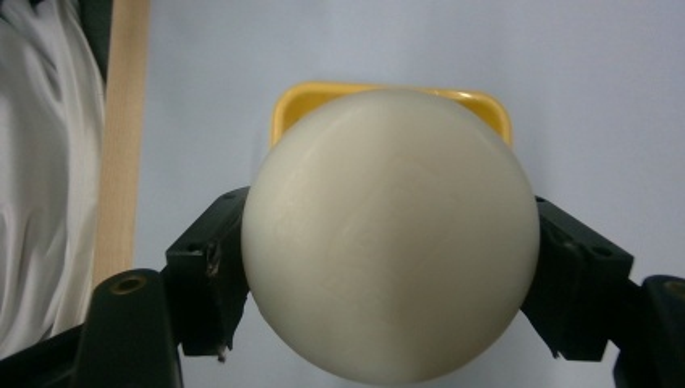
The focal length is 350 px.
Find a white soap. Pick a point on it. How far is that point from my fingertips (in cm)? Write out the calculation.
Where the fingertips would meet: at (369, 214), depth ≈ 11.2 cm
White soap: at (391, 231), depth ≈ 6.1 cm
Ahead = object depth - fingertip depth = 6.1 - 11.2 = -5.1 cm
Right of the fingertips ≈ 0.0 cm
Down from the fingertips ≈ 0.0 cm
Distance = √(ahead² + right² + down²) = √((-5.1)² + 0.0² + 0.0²) = 5.1 cm
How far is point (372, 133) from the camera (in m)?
0.063
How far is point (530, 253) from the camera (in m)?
0.067
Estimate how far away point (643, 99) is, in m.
0.239
